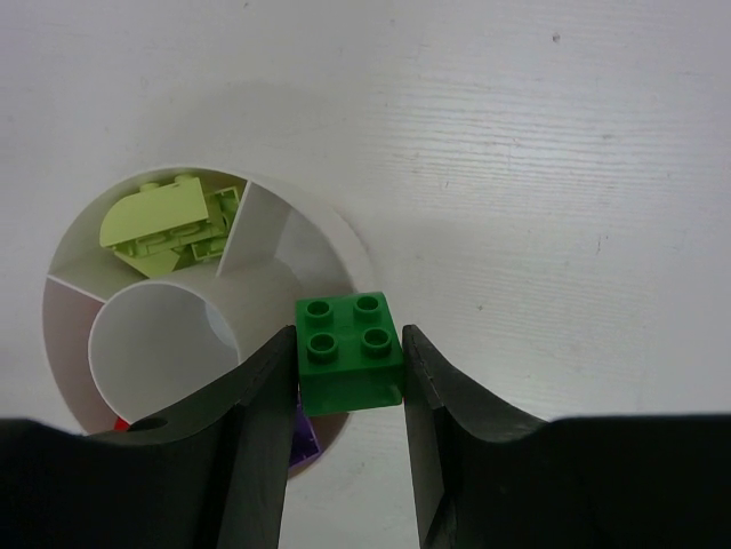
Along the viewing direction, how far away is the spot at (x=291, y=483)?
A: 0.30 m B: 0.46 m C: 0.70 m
A
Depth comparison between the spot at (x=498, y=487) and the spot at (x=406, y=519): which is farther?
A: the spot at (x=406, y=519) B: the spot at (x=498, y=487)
A
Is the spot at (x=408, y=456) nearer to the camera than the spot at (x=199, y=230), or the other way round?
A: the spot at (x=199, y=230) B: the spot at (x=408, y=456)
A
